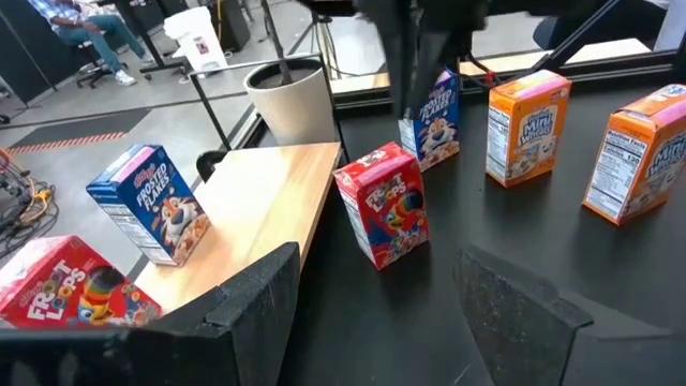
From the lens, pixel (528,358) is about seven centimetres away.
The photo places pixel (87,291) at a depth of twenty-nine centimetres.
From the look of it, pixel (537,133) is forty centimetres from the camera.
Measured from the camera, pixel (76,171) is two hundred seventy-four centimetres away.
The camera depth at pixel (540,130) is thirty-nine centimetres.
